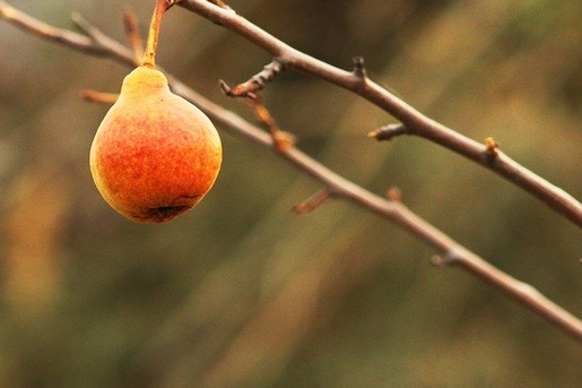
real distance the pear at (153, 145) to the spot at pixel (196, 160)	0.6 inches
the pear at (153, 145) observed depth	21.3 inches
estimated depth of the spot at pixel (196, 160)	21.3 inches
